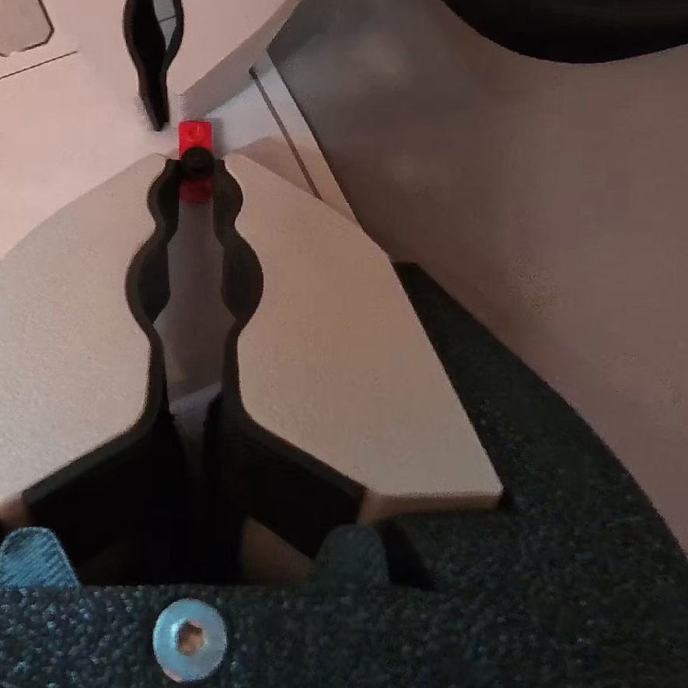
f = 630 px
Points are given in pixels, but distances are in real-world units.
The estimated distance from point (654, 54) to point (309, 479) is 0.17 m.
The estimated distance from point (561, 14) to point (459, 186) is 0.05 m.
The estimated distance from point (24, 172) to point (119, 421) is 0.09 m.
